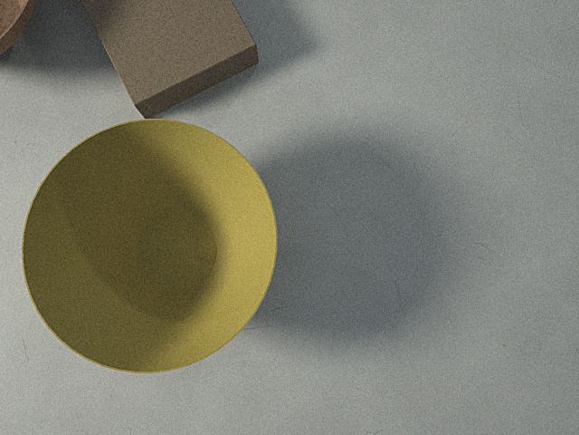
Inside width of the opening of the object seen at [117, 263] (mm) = 174
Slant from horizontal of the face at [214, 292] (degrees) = 52
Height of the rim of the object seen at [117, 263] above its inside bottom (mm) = 82
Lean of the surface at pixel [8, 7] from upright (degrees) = 90
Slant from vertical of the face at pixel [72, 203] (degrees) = 31
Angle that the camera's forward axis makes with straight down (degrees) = 9
